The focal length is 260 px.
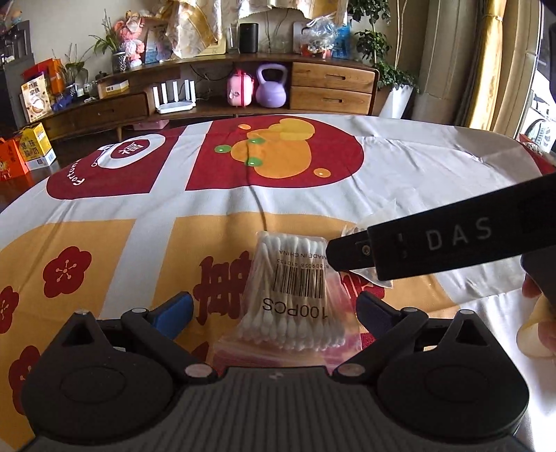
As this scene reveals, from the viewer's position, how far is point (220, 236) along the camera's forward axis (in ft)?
0.642

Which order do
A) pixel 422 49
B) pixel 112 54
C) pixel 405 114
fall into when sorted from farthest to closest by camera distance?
1. pixel 405 114
2. pixel 422 49
3. pixel 112 54

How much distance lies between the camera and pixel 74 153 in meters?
1.331

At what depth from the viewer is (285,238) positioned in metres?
0.164

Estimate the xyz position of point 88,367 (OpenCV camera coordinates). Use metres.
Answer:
(-0.048, 0.035, 0.047)

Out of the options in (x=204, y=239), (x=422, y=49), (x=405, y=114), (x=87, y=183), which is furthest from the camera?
(x=405, y=114)

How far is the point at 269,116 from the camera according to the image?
39.1 centimetres

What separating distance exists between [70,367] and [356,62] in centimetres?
174.8

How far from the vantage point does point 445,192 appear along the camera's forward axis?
0.260m

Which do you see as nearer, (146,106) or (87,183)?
(87,183)

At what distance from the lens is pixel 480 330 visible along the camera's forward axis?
61 millimetres

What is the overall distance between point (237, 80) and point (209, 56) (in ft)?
0.891

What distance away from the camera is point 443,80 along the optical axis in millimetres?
1157

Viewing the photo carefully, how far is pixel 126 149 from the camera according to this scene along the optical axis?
30.6 centimetres

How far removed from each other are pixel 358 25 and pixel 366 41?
136 mm

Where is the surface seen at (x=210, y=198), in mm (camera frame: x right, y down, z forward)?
(-58, -30, 230)

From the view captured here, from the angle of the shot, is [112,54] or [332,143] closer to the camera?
[332,143]

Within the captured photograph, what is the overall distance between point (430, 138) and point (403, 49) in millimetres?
1412

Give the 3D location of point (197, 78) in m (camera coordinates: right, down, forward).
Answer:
(-0.498, -0.984, 1.418)

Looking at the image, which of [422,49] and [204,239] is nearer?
[204,239]

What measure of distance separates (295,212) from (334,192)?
51 millimetres

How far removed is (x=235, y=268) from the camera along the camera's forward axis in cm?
17.3

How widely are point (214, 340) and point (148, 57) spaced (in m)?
1.779
